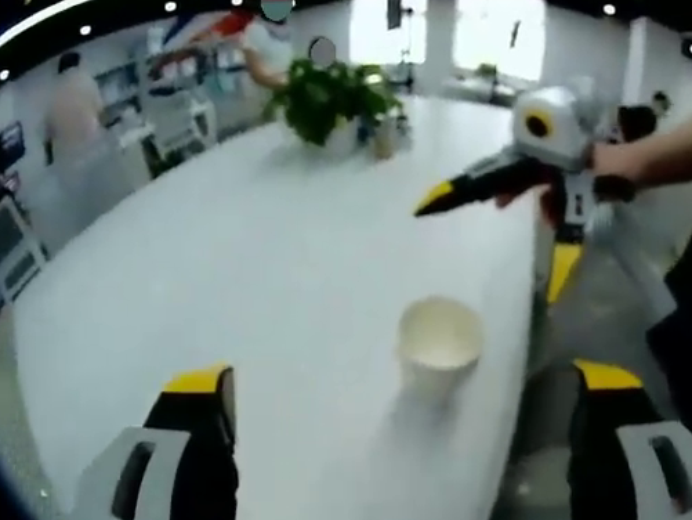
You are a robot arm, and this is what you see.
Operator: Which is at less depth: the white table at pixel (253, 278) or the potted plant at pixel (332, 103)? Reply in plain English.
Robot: Looks like the white table.
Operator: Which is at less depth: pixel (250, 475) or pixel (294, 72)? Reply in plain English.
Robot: Looks like pixel (250, 475).
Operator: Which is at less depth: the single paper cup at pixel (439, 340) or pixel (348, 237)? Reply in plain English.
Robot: Looks like the single paper cup at pixel (439, 340).
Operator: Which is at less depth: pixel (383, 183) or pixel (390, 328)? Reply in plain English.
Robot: Looks like pixel (390, 328).
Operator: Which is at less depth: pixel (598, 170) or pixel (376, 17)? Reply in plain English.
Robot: Looks like pixel (598, 170).
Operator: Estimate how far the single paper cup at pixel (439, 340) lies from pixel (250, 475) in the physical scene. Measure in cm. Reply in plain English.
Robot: I'd say 23.5 cm.
